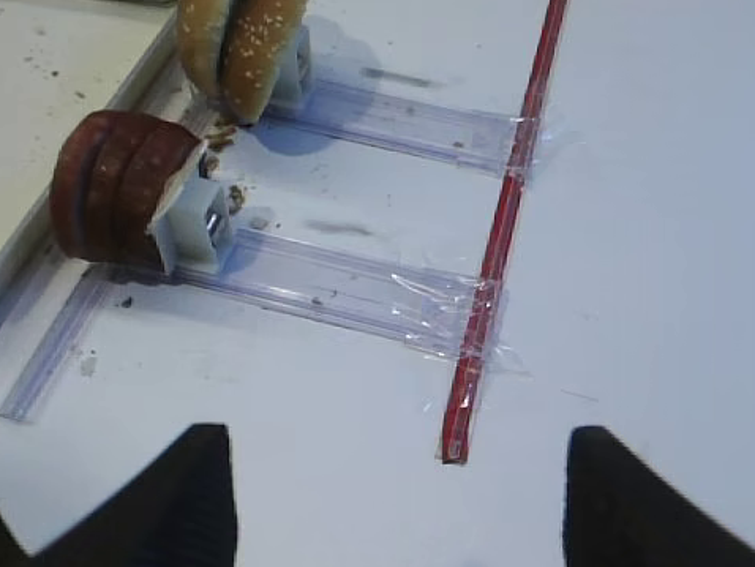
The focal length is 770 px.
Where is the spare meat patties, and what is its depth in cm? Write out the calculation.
Position in the image: (122, 188)
Endpoints: (98, 263), (141, 113)
Span in the image = sqrt((141 - 98)**2 + (263 - 113)**2) = 156 px
Actual span ~ 6.3 cm
Depth = focal length * actual span / span in the image = 770 * 6.3 / 156 = 31.1 cm
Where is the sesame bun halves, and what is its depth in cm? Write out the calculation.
Position in the image: (245, 16)
Endpoints: (230, 22), (295, 42)
Span in the image = sqrt((295 - 230)**2 + (42 - 22)**2) = 68 px
Actual span ~ 3.0 cm
Depth = focal length * actual span / span in the image = 770 * 3.0 / 68 = 34.0 cm
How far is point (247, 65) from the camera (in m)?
0.331
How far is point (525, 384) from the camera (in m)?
0.318
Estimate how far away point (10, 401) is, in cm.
30.3
